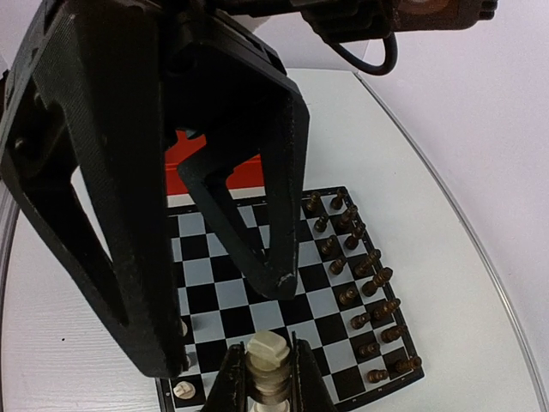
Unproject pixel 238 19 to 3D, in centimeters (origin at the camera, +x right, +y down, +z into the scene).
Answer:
(-1.1, -6.9, 9.4)

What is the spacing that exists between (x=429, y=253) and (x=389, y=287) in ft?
0.354

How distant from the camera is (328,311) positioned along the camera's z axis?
1.011 ft

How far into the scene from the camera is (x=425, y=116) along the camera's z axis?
0.535 metres

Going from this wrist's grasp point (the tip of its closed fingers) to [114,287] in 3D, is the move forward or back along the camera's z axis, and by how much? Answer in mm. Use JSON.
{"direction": "back", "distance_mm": 26}

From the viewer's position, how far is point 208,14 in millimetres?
76

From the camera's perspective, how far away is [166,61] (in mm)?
64

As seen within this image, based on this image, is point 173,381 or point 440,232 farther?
point 440,232

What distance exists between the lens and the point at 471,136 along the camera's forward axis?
43.3 centimetres

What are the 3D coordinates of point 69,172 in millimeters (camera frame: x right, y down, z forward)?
(-58, -10, 73)

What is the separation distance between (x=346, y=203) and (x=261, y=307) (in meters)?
0.191

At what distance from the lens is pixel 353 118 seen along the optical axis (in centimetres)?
56.1

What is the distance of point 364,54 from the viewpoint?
0.688 metres

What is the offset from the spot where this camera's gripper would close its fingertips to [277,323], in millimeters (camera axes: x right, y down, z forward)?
(10, 71, 200)

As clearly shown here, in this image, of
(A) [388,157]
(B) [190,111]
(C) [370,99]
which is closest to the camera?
(B) [190,111]

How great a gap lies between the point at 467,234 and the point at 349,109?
340 millimetres

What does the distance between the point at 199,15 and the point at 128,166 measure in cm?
5.2

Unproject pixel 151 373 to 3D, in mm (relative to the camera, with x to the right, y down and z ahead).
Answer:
(-32, 45, 67)

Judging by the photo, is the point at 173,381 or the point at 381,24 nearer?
the point at 381,24

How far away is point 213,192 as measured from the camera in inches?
5.01

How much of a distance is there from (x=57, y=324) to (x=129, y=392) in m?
0.117

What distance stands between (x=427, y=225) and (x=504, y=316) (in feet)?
0.666

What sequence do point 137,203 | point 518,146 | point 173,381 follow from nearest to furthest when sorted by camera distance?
point 137,203 → point 173,381 → point 518,146

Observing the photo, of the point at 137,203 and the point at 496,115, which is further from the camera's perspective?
the point at 496,115

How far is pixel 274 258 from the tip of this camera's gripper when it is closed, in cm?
3.6

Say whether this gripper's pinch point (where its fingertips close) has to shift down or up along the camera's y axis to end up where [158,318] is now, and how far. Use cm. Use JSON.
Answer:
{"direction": "up", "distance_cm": 2.8}

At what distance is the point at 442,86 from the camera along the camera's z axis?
473 mm
